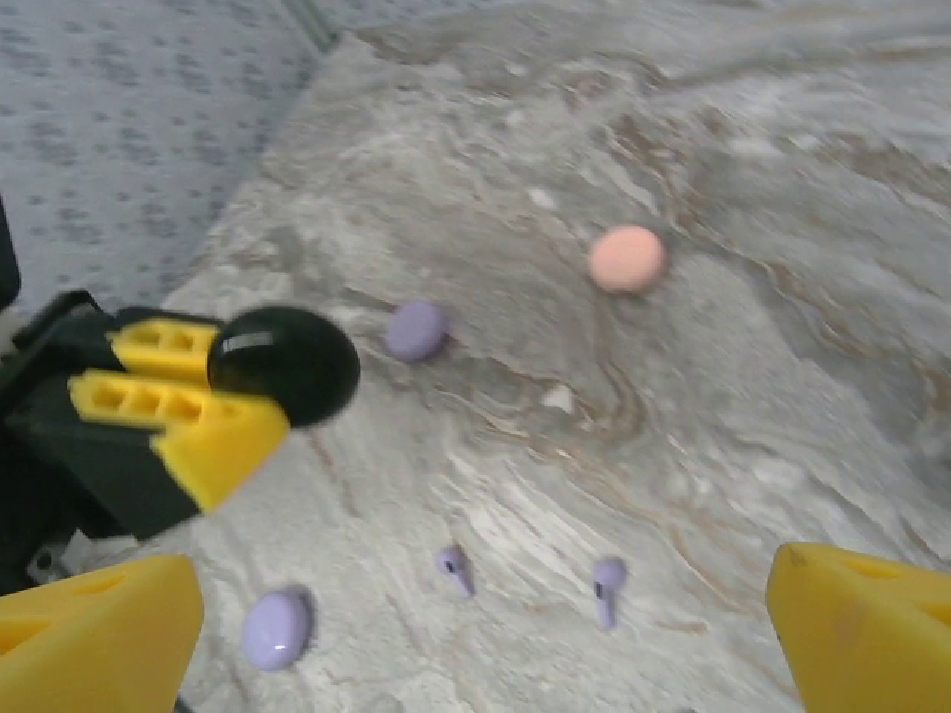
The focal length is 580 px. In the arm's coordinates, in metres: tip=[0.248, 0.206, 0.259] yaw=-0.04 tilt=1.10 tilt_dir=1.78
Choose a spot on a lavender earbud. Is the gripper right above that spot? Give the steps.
Lavender earbud: at (450, 560)
Going straight down, the gripper lands at: (709, 680)
Gap right in the picture ~ -0.133 m
Gap up in the picture ~ 0.068 m
Picture right, in the arm's axes = (cos(yaw), sin(yaw)) = (cos(-0.04), sin(-0.04)) = (0.999, -0.040)
Picture up, in the arm's axes = (-sin(yaw), cos(yaw)) = (0.040, 0.999)
Move = gap right * picture right + gap up * picture up = -0.133 * (0.999, -0.040) + 0.068 * (0.040, 0.999) = (-0.130, 0.073) m
New position = tip + move = (0.248, 0.206) + (-0.130, 0.073) = (0.118, 0.279) m
Distance to move = sqrt((-0.130)**2 + 0.073**2) = 0.149 m
Lined up (within 0.02 m)? 0.149 >= 0.02, so no
